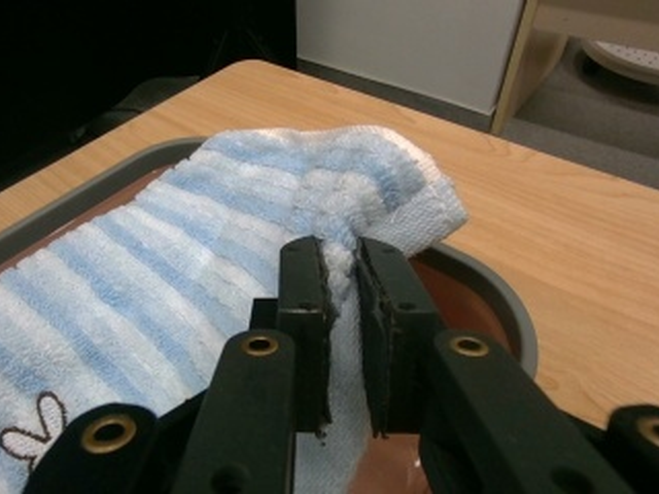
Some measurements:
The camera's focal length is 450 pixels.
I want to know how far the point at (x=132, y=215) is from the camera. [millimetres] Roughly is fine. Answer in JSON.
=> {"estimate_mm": 169}
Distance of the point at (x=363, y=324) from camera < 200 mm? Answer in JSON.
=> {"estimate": true}
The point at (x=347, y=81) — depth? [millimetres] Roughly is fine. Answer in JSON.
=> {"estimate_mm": 1469}
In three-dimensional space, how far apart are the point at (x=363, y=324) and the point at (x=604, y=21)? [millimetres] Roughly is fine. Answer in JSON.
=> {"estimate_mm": 1275}
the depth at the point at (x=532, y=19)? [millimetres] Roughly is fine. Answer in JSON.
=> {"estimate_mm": 1147}
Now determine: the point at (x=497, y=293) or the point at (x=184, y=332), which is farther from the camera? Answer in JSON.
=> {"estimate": "point at (x=497, y=293)"}
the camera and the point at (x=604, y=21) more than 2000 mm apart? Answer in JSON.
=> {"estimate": false}
